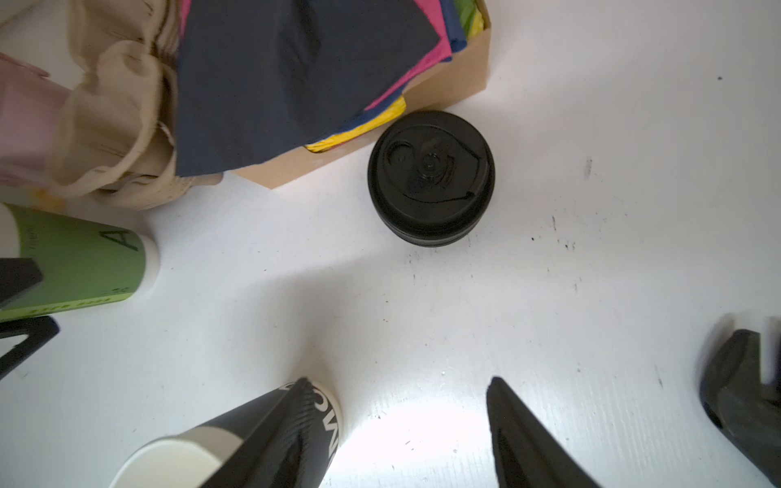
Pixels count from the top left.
(1) Suppose a person claims the green paper cups at [79, 262] is farther from the lens than the cup at [169, 460]. Is that person right or wrong? Return JSON.
Solution: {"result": "right"}
(2) Relative to the green paper cups at [79, 262], is steering to the right a move toward or away from it? Return JSON.
Solution: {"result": "away from"}
(3) If you crop this photo a little at a time from the top edge, which of the green paper cups at [79, 262] or the cup at [169, 460] gets cut off first? Return JSON.
Solution: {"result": "the green paper cups"}
(4) Which way should the cup at [169, 460] slide to reach the nearer side edge of the photo, right or left? Return JSON.
Solution: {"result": "left"}
(5) If you spun the picture half a turn, which of the cup at [169, 460] or the green paper cups at [79, 262] would sit higher in the frame? Return JSON.
Solution: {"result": "the cup"}
(6) Which edge of the image, left or right, is the green paper cups at [79, 262] closer to than the gripper is? Return JSON.
Solution: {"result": "left"}
